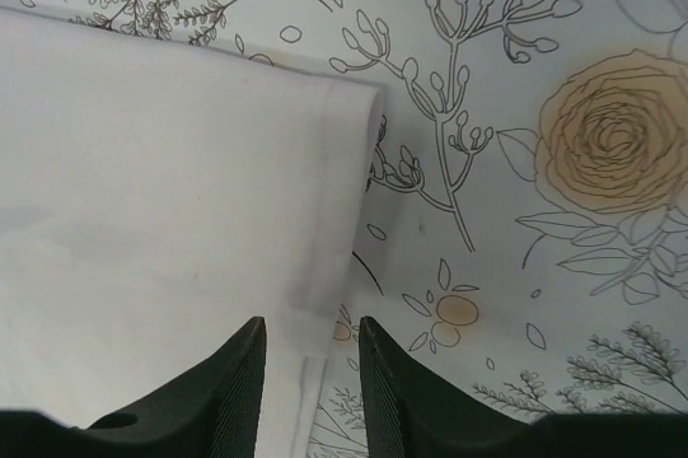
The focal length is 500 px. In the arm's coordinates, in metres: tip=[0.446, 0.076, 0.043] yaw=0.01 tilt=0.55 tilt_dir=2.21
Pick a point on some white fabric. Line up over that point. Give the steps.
White fabric: pixel (90, 249)
Where the gripper would land: (335, 291)
Gap right in the picture ≈ -0.106 m
Gap up in the picture ≈ -0.002 m
Picture right, in the arm's axes = (cos(yaw), sin(yaw)) = (cos(0.01), sin(0.01)) = (1.000, 0.010)
Picture up, in the arm's axes = (-sin(yaw), cos(yaw)) = (-0.010, 1.000)
Move = gap right × picture right + gap up × picture up = -0.106 × (1.000, 0.010) + (-0.002) × (-0.010, 1.000) = (-0.106, -0.003) m
New position = tip + move = (0.446, 0.076) + (-0.106, -0.003) = (0.340, 0.073) m
Distance to move = √((-0.106)² + (-0.003)²) = 0.106 m
Lined up to begin with (within 0.02 m)? 0.106 ≥ 0.02, so no
